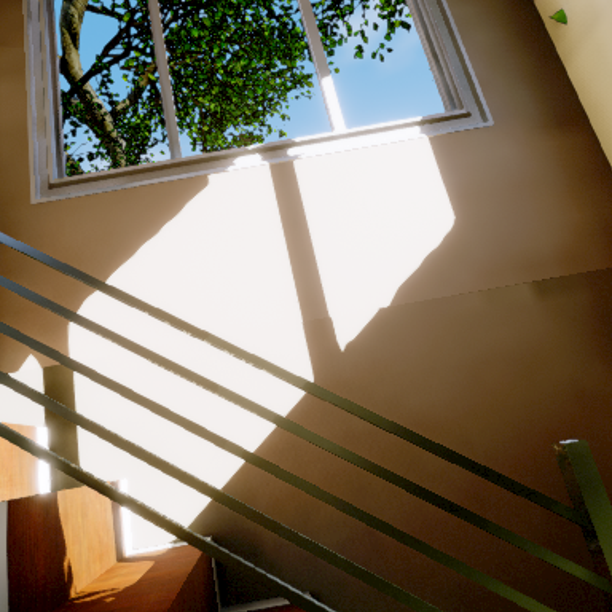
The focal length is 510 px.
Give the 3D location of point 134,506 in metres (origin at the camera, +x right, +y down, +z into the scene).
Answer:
(-0.30, 0.35, 0.87)

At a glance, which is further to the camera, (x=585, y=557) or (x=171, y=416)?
(x=585, y=557)

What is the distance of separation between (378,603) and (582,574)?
1004 mm

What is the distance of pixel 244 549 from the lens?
174 centimetres

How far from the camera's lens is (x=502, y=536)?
0.92 m

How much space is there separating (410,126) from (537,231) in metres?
0.68

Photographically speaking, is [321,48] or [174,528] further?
[321,48]

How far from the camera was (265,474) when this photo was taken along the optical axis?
1813 mm

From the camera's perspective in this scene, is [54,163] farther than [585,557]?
Yes

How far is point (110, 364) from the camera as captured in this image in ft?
6.10

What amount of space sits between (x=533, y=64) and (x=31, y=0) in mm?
2405

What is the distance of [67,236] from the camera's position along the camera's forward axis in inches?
78.0

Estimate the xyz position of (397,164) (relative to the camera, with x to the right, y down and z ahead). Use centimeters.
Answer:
(37, -60, 220)

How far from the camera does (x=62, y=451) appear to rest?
69.3 inches

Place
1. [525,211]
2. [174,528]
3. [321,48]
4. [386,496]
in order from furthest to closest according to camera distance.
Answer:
[321,48]
[525,211]
[386,496]
[174,528]

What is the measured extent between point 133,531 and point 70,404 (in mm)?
501

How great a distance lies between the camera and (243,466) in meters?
1.81

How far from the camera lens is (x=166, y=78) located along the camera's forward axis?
7.46 ft

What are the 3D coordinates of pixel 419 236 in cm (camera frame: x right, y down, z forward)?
(44, -28, 211)

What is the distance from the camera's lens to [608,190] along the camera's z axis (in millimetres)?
2241

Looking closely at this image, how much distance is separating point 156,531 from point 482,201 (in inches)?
69.6

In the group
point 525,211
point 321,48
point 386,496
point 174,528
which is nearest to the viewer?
point 174,528

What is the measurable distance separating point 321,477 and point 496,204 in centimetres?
129
